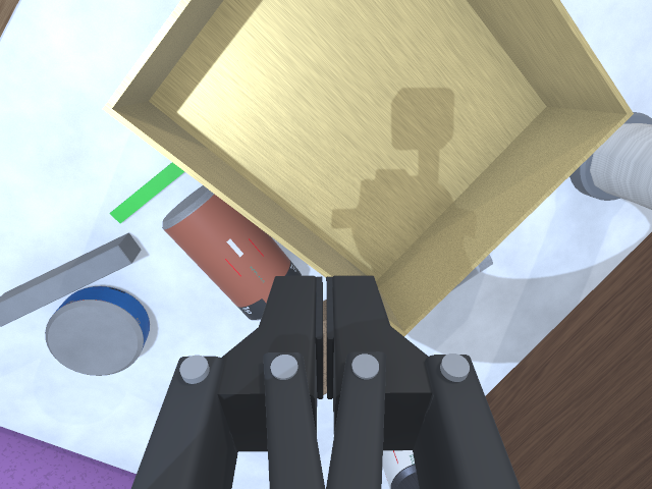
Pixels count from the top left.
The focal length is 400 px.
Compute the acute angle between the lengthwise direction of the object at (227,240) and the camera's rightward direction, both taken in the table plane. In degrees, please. 56°
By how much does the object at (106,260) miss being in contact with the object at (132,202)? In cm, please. 1 centimetre
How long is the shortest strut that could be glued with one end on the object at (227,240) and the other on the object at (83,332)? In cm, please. 8 centimetres
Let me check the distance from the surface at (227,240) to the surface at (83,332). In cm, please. 17 centimetres
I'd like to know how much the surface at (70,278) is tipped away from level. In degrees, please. 0°
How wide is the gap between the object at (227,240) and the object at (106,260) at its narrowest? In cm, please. 4 centimetres
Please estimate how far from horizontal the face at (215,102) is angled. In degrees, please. 0°
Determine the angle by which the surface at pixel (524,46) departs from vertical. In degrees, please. 0°
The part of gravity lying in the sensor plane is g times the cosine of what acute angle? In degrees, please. 66°
